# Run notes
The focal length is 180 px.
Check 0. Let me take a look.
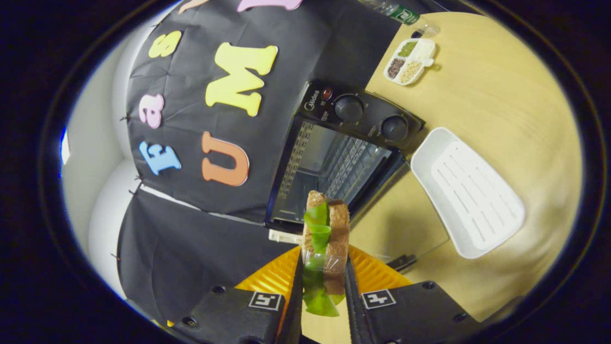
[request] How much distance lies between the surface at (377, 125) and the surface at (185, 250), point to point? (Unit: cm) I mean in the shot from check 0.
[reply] About 149.4 cm, straight-line.
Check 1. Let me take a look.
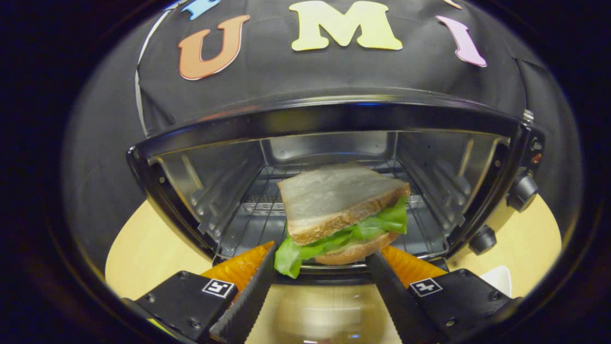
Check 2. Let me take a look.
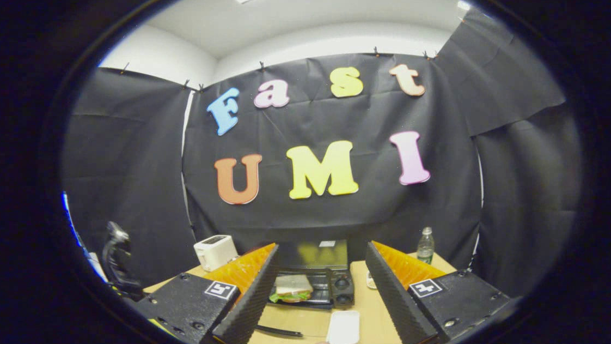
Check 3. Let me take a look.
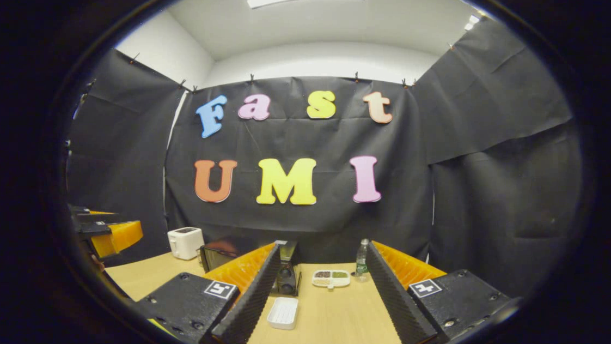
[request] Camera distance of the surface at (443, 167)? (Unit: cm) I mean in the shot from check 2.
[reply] The camera is 73.3 cm from the surface at (443, 167).
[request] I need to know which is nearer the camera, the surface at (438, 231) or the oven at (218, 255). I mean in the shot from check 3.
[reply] The oven at (218, 255) sits closer.
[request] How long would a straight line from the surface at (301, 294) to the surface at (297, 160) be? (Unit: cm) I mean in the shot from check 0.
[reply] Just about 21.8 cm.
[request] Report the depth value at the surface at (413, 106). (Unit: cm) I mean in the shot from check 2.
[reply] Close to 81.0 cm.
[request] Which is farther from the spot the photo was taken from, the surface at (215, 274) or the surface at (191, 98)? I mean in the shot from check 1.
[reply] The surface at (191, 98) is deeper.
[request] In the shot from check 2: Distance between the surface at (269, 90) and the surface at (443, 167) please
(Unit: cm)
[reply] Somewhere around 114.2 cm.
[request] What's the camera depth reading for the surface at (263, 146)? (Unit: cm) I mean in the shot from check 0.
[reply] About 76.6 cm from the camera.
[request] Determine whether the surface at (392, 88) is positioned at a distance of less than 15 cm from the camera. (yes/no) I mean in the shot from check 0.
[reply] no
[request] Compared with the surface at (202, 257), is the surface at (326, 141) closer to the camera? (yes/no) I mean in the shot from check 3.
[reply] no
